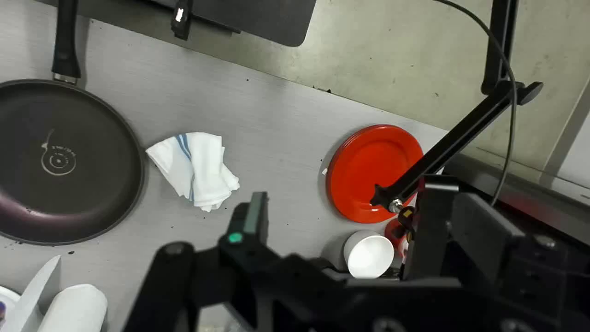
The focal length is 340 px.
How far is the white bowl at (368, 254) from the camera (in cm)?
83.6
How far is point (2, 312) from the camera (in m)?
0.613
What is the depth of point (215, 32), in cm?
133.4
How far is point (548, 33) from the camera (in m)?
1.755
